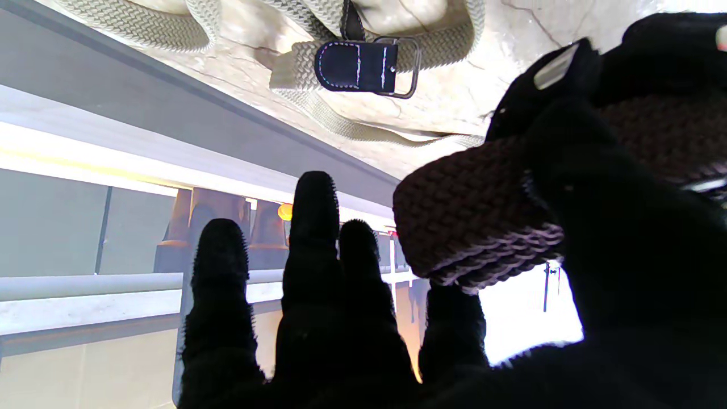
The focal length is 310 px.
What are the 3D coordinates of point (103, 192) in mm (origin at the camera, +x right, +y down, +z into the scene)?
(-255, -11, 301)

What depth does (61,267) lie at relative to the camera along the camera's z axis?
27.0 centimetres

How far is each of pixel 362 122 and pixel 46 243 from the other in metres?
0.365

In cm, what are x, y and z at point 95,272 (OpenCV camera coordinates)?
(-25.4, 6.5, 29.1)

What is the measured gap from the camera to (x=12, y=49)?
258 millimetres

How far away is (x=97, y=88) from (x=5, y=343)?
23.6cm

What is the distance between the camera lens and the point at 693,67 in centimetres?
8.6

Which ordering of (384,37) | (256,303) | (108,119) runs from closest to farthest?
(384,37)
(108,119)
(256,303)

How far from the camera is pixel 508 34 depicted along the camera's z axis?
0.233 meters

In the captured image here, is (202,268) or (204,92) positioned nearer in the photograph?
(202,268)

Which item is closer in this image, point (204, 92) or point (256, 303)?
point (204, 92)

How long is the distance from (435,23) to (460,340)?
221mm

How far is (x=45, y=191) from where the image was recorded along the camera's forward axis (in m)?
0.267

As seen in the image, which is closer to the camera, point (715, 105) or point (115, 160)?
point (715, 105)

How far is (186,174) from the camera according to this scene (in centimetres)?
37.2

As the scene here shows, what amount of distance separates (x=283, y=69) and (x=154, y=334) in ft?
0.996

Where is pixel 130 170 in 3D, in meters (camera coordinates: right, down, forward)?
(-0.244, -0.036, 0.323)

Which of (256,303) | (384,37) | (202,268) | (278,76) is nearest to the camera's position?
(202,268)

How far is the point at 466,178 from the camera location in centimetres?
9.2

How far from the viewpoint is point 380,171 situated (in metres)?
0.765

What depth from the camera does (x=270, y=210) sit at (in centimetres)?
47.7

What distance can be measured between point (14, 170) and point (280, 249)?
302 millimetres
